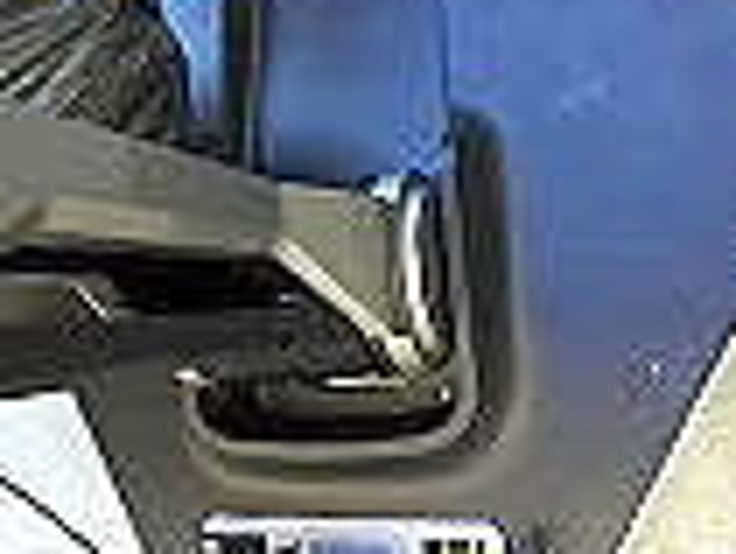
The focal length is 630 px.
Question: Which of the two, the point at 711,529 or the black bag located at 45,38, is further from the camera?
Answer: the point at 711,529

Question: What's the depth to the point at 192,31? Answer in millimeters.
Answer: roughly 529 mm

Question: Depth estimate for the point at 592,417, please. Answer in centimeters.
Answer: roughly 35.8 cm

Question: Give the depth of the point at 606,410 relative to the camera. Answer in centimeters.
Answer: roughly 35.6 cm

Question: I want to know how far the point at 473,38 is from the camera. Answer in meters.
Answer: roughly 0.434 m

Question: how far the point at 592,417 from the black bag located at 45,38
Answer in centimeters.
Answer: roughly 35.2 cm

